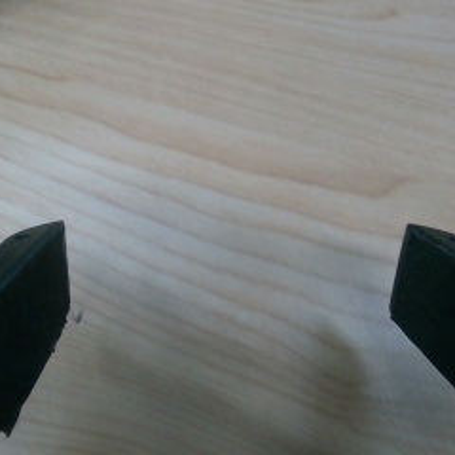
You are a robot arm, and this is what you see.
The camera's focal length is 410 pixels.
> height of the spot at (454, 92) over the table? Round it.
0 centimetres
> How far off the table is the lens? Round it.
12 centimetres
